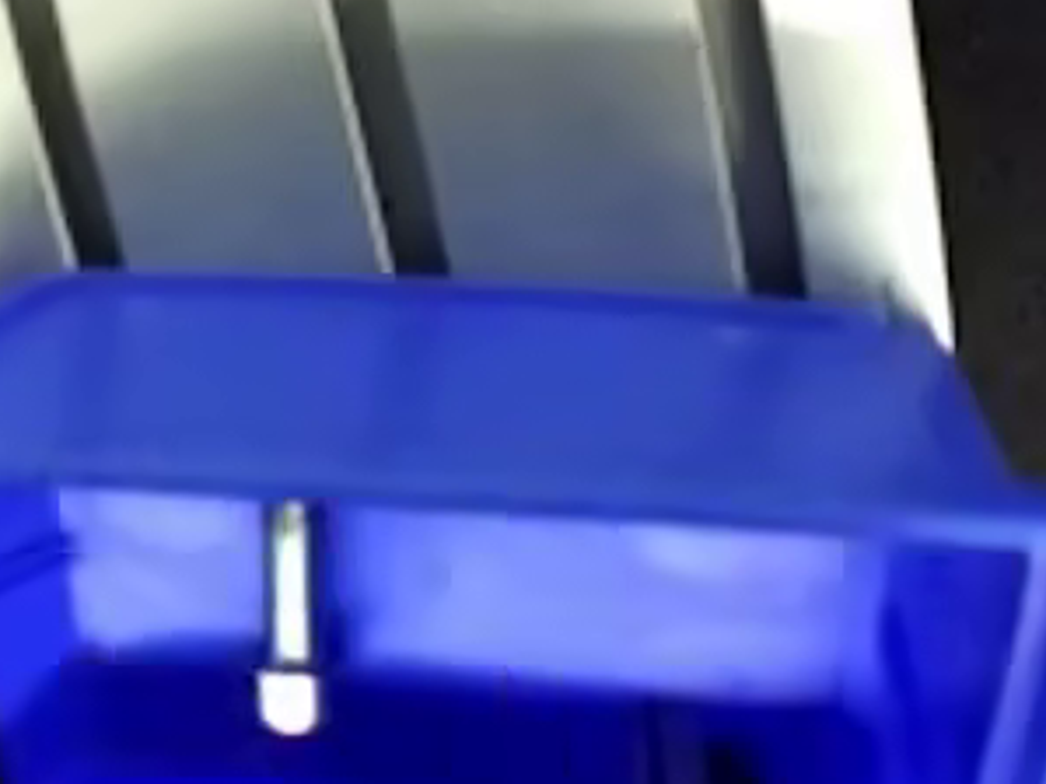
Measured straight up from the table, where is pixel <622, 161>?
Its height is 0.0 centimetres.
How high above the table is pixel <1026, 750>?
Its height is 7.2 centimetres.
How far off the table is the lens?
The camera is at 18.6 centimetres.
